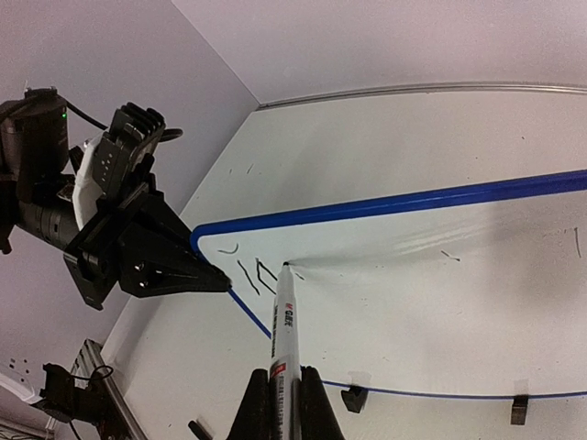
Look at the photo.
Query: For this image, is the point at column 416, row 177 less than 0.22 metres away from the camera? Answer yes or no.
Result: no
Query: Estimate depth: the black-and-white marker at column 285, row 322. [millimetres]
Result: About 118 millimetres.
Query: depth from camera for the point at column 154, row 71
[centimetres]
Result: Approximately 63.1 centimetres.
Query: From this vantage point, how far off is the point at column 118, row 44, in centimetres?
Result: Looks like 55.6 centimetres.
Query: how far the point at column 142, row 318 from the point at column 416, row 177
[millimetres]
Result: It's about 556 millimetres.
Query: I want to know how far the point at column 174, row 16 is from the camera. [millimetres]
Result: It's roughly 628 millimetres from the lens.
